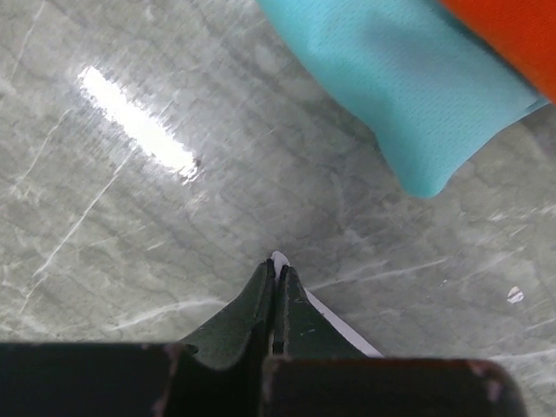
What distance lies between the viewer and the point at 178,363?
0.123 ft

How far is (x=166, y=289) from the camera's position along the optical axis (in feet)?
0.52

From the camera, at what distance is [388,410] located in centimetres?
3.0

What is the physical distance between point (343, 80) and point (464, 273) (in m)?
0.09

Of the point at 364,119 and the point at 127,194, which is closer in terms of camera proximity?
the point at 364,119

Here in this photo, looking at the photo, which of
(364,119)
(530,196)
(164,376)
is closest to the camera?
(164,376)

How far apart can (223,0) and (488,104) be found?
0.08 m

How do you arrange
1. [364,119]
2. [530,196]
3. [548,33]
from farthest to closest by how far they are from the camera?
[530,196]
[364,119]
[548,33]

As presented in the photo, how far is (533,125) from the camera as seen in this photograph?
0.433 feet

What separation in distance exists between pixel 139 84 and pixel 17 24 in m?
0.04

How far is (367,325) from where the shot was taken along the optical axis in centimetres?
16.1

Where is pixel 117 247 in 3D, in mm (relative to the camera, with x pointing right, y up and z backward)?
(-58, -14, -152)

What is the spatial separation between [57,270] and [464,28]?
0.15 metres

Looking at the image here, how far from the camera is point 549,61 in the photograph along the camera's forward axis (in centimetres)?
8.8

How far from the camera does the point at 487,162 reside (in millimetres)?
137

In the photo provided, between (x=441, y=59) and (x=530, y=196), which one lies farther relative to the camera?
(x=530, y=196)

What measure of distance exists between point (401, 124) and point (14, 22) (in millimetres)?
115

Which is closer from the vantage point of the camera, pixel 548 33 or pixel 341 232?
pixel 548 33

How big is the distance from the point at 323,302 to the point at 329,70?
0.294 feet

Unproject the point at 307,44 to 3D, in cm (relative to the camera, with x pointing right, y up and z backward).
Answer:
(0.7, 3.9, -9.9)

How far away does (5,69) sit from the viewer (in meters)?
0.13

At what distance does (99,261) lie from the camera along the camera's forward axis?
0.15 m

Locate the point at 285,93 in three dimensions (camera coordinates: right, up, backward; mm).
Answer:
(3, 36, -131)
